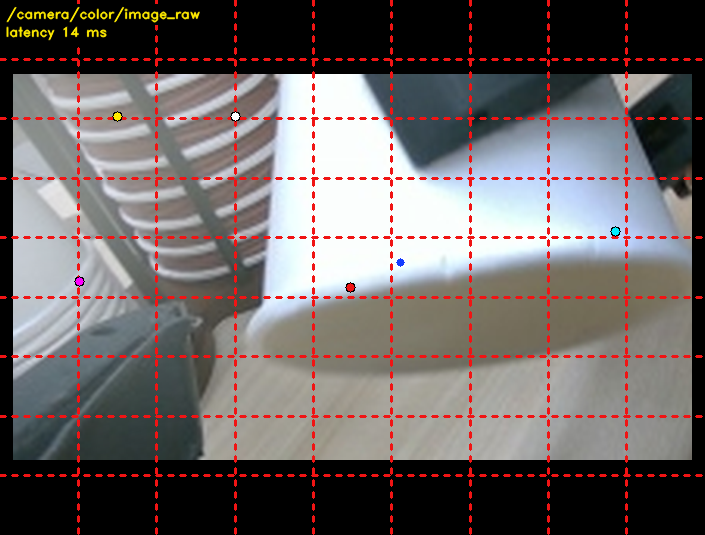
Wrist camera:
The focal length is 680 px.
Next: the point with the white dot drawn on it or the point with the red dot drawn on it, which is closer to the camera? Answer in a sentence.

Going with the point with the red dot drawn on it.

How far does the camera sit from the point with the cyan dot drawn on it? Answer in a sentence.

It's 3 inches away.

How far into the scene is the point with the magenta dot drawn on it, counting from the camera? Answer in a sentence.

The point with the magenta dot drawn on it sits about 10 inches away.

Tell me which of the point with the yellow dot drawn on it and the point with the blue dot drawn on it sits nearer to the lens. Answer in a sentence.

I'd say the point with the blue dot drawn on it.

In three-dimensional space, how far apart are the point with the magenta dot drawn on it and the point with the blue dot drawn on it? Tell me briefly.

Straight line: 8 inches.

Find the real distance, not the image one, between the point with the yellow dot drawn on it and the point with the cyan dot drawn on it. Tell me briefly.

Just about 9 inches.

